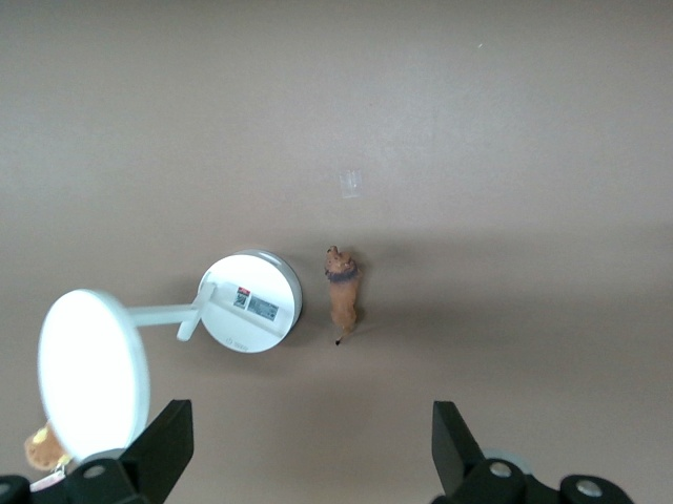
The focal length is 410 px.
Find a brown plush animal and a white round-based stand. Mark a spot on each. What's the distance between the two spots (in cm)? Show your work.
Brown plush animal: pixel (342, 272), depth ≈ 40.2 cm
White round-based stand: pixel (92, 362), depth ≈ 26.6 cm
Gap in the image plane ≈ 17.4 cm
Depth gap = 40.2 − 26.6 = 13.6 cm
Total distance = √(gap in the image plane² + depth gap²) = √(17.4² + 13.6²) = 22.1 cm
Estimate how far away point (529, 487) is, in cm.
9.9
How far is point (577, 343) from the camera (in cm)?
45.5
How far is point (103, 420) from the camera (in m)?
0.265
